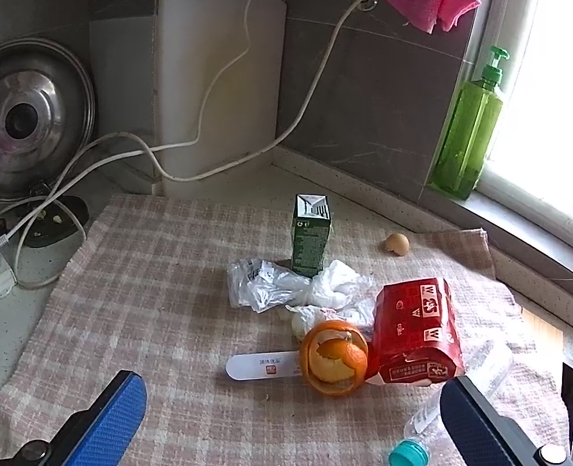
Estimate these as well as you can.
Which is nearest the camera out of the white stick @ (262, 365) and the eggshell @ (397, 244)?
A. the eggshell B. the white stick
B.
distance camera the teal cap @ (409, 457)
A. 23.1 cm B. 10.8 cm C. 2.4 cm D. 5.0 cm
A.
Give me the range from the camera to the red carton @ (417, 332).
A. 18.3 cm B. 54.5 cm C. 10.6 cm D. 31.6 cm
D.
What distance separates the pot lid @ (19, 118) from the camera?
A. 45.4 cm B. 21.0 cm
A.
How much distance separates the camera from the spot at (554, 174)?
A. 30.2 cm B. 55.4 cm
B.
Which has more distance from the camera: the spot at (344, 414) or the pink checked cloth @ (172, 315)?
A. the pink checked cloth @ (172, 315) B. the spot at (344, 414)
A.
camera distance: the spot at (523, 139) less than the green drink box @ (312, 236)?
A. No B. Yes
A.
farther from camera: the spot at (488, 45) or the spot at (188, 418)?
A. the spot at (188, 418) B. the spot at (488, 45)
B.
